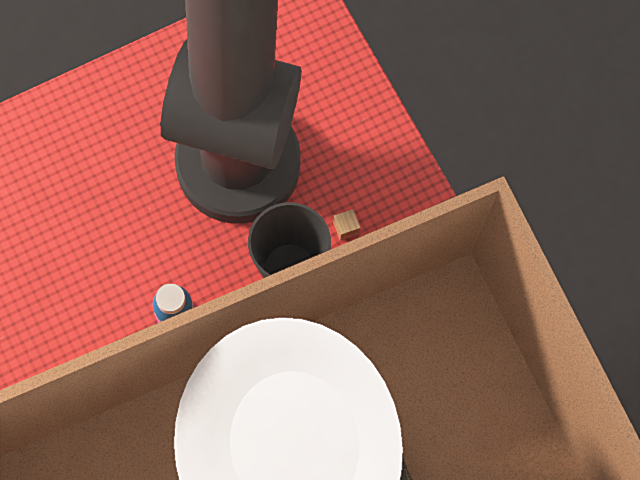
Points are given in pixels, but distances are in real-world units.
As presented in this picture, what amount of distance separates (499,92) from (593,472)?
125.4cm

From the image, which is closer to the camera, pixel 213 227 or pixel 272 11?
pixel 272 11

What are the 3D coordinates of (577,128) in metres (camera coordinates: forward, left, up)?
(2.569, -0.479, 0.208)

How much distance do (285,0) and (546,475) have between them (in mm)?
636

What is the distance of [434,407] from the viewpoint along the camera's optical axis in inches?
59.64

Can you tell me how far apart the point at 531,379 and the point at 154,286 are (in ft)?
1.420

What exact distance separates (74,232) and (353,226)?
0.317 metres

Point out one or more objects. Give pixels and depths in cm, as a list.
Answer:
- cube [346, 224]: 155.3 cm

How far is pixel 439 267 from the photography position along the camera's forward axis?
1562mm

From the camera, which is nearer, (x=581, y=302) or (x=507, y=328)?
(x=507, y=328)

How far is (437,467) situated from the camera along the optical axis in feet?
4.906

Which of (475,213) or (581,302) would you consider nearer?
(475,213)

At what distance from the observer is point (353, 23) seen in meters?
1.652

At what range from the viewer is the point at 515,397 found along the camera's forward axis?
4.986ft

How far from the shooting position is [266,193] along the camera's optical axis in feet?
5.086

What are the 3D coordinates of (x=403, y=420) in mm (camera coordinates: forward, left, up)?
(1510, -91, -197)

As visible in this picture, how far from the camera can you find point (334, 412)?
1297mm

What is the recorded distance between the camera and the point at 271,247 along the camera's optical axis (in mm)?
1552
